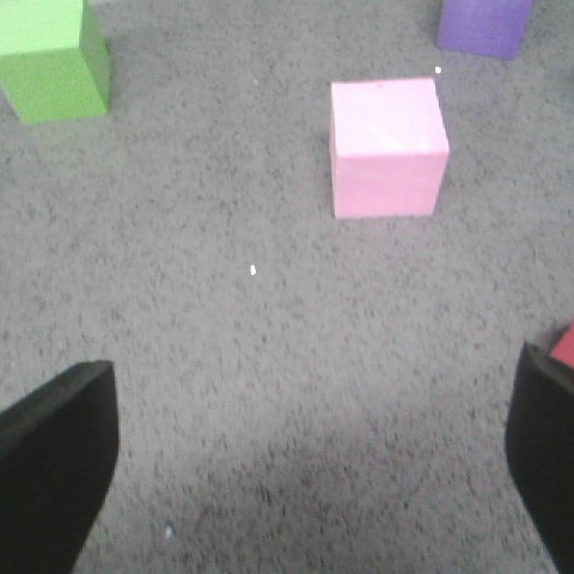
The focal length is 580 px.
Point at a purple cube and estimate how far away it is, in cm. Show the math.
Position in the image: (475, 26)
Endpoints: (439, 29), (524, 29)
Size in pixels = 524 - 439 = 85 px
Physical size ≈ 6.0 cm
Depth = focal length × physical size / size in pixels = 580 × 6.0 / 85 = 40.9 cm
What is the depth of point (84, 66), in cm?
39.1
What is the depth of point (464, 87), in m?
0.43
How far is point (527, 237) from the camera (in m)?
0.36
